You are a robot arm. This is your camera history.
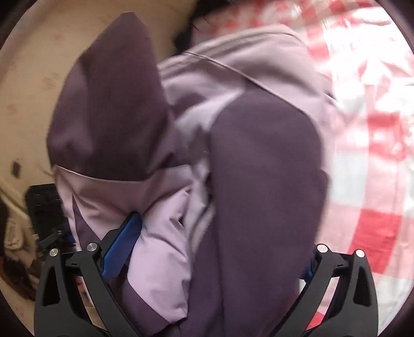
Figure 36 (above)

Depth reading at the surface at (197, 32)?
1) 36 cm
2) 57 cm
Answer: 2) 57 cm
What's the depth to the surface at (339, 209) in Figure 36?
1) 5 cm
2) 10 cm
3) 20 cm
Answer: 2) 10 cm
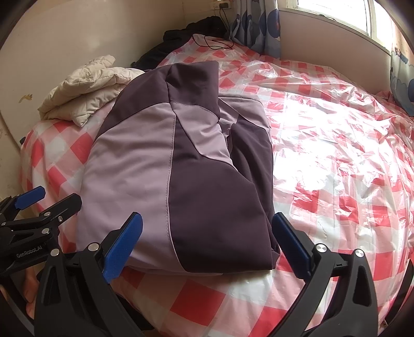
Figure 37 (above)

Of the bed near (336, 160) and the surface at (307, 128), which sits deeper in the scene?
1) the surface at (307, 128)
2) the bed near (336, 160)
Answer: 1) the surface at (307, 128)
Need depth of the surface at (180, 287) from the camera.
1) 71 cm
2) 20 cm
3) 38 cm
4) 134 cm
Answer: 2) 20 cm
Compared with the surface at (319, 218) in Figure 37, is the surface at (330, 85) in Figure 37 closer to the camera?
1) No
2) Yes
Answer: 1) No
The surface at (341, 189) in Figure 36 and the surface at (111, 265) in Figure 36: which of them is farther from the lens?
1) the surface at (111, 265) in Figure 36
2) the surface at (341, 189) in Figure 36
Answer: 2) the surface at (341, 189) in Figure 36
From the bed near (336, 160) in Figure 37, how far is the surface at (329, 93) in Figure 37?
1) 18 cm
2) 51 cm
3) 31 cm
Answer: 2) 51 cm
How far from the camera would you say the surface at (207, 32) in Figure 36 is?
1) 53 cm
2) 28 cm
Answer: 1) 53 cm
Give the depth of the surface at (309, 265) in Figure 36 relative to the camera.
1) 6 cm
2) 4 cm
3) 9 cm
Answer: 1) 6 cm
